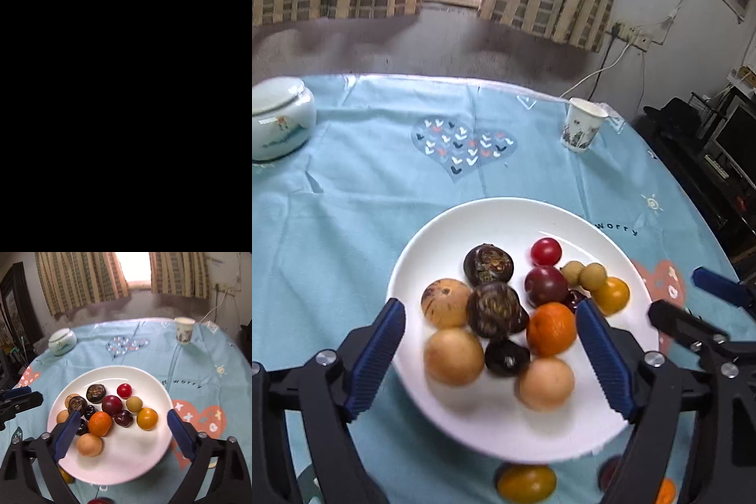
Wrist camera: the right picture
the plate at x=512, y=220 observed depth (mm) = 301
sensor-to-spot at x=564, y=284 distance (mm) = 251
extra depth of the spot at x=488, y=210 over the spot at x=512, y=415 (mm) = 89
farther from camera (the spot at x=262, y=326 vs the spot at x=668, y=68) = spot at x=668, y=68
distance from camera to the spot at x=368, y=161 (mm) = 323
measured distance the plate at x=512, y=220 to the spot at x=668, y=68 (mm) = 1325
